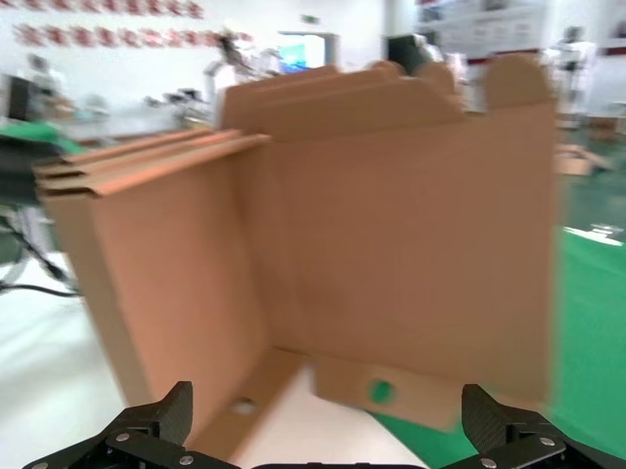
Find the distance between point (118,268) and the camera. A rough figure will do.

It's roughly 26 centimetres from the lens.

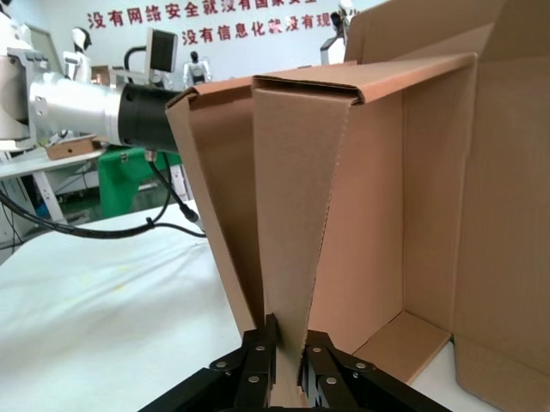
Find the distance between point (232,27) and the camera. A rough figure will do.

It's roughly 341 centimetres from the lens.

